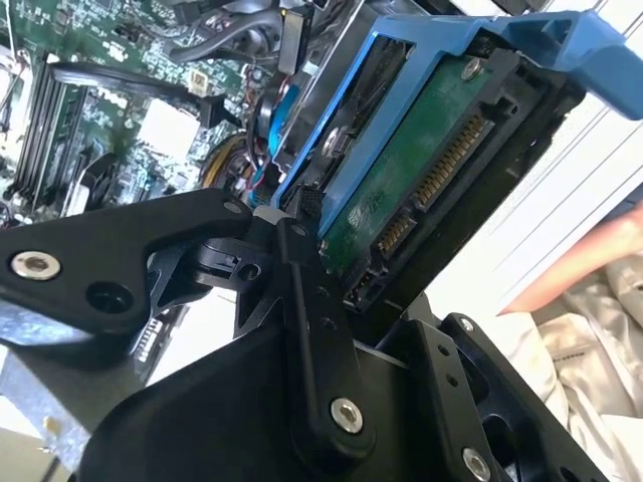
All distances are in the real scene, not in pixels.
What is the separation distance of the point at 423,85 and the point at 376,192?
0.033 metres

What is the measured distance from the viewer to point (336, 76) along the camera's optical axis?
225 mm

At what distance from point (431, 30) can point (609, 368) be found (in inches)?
25.82

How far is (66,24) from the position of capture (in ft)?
1.051

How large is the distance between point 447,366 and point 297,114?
0.625 ft

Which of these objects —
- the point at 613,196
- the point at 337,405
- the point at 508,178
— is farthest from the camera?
the point at 613,196

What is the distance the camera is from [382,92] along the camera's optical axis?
0.140 m

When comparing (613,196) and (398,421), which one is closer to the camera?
(398,421)

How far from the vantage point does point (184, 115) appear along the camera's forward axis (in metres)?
0.355

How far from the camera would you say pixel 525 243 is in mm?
463

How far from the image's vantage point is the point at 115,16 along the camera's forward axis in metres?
0.318

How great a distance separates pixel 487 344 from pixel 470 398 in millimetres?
31

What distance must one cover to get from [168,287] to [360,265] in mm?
50

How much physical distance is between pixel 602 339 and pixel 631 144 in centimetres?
35.4

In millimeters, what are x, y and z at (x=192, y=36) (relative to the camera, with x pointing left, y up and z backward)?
(106, 169, -327)

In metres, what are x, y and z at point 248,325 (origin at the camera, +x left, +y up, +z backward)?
(0.018, -0.022, -0.103)

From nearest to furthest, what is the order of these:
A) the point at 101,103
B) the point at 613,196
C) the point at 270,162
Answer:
the point at 270,162 → the point at 101,103 → the point at 613,196

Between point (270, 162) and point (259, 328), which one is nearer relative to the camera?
point (259, 328)

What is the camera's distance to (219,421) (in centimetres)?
6.0

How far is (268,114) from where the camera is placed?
0.873 ft

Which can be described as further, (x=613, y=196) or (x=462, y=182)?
(x=613, y=196)

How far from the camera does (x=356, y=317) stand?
0.112 metres

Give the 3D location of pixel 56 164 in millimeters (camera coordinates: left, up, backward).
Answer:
(242, 70, -362)
